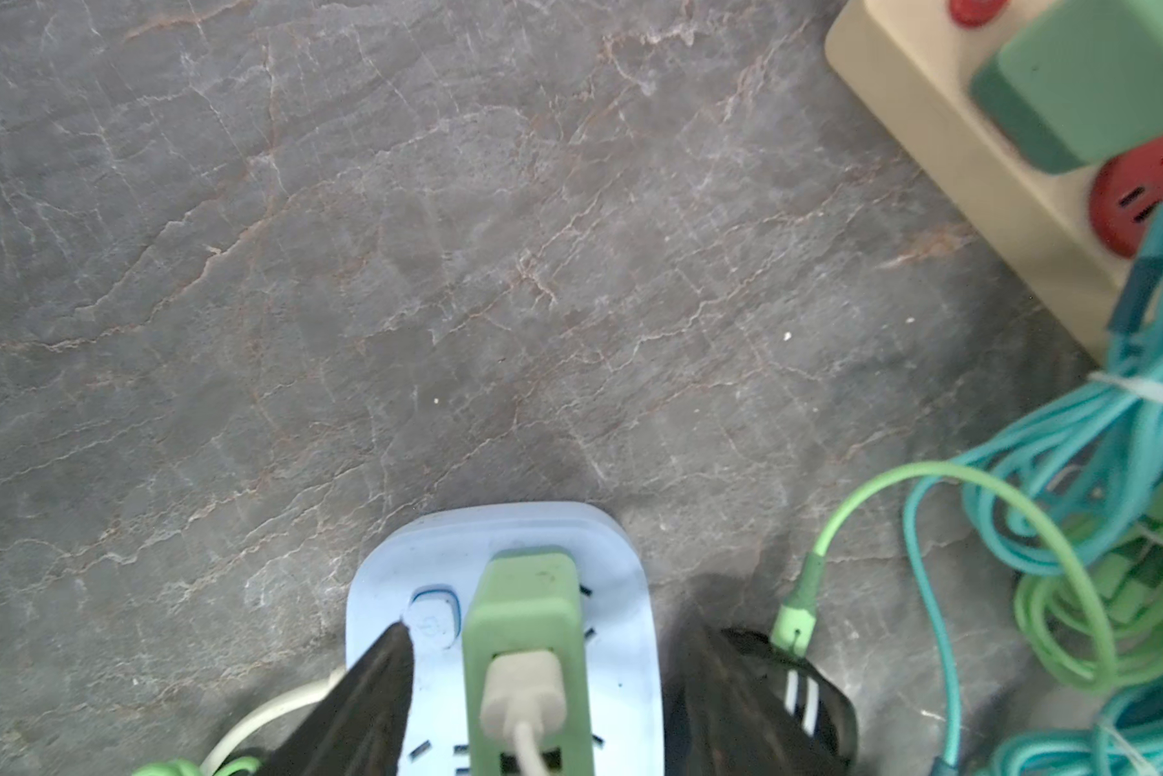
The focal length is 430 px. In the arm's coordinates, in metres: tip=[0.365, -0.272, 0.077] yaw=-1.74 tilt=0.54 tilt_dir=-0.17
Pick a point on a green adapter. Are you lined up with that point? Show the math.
Green adapter: pixel (526, 625)
Going straight down, the gripper lands at: (552, 636)
Gap right in the picture ≈ -0.007 m
Gap up in the picture ≈ 0.003 m
Picture right, in the arm's axes = (cos(yaw), sin(yaw)) = (cos(-1.74), sin(-1.74)) = (-0.168, -0.986)
Picture up, in the arm's axes = (-sin(yaw), cos(yaw)) = (0.986, -0.168)
Move = gap right × picture right + gap up × picture up = -0.007 × (-0.168, -0.986) + 0.003 × (0.986, -0.168) = (0.004, 0.006) m
Goal = tip + move = (0.365, -0.272) + (0.004, 0.006) = (0.369, -0.266) m
Length of the move = √(0.004² + 0.006²) = 0.007 m
Lined up (within 0.02 m)? 0.007 < 0.02, so yes
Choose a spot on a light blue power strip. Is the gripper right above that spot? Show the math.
Light blue power strip: pixel (634, 604)
Going straight down, the gripper lands at: (552, 636)
Gap right in the picture ≈ 0.026 m
Gap up in the picture ≈ -0.009 m, ignoring height (the point only appears above the landing spot because of the viewpoint)
Picture right, in the arm's axes = (cos(yaw), sin(yaw)) = (cos(-1.74), sin(-1.74)) = (-0.168, -0.986)
Picture up, in the arm's axes = (-sin(yaw), cos(yaw)) = (0.986, -0.168)
Move = gap right × picture right + gap up × picture up = 0.026 × (-0.168, -0.986) + (-0.009) × (0.986, -0.168) = (-0.013, -0.024) m
Goal = tip + move = (0.365, -0.272) + (-0.013, -0.024) = (0.352, -0.296) m
Length of the move = √((-0.013)² + (-0.024)²) = 0.027 m
Lined up (within 0.02 m)? 0.027 ≥ 0.02, so no
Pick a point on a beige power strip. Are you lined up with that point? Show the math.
Beige power strip: pixel (984, 167)
Going straight down, the gripper lands at: (552, 636)
Gap right in the picture ≈ 0.147 m
Gap up in the picture ≈ 0.126 m
Picture right, in the arm's axes = (cos(yaw), sin(yaw)) = (cos(-1.74), sin(-1.74)) = (-0.168, -0.986)
Picture up, in the arm's axes = (-sin(yaw), cos(yaw)) = (0.986, -0.168)
Move = gap right × picture right + gap up × picture up = 0.147 × (-0.168, -0.986) + 0.126 × (0.986, -0.168) = (0.100, -0.166) m
Goal = tip + move = (0.365, -0.272) + (0.100, -0.166) = (0.465, -0.438) m
Length of the move = √(0.100² + (-0.166)²) = 0.194 m
Lined up (within 0.02 m)? 0.194 ≥ 0.02, so no
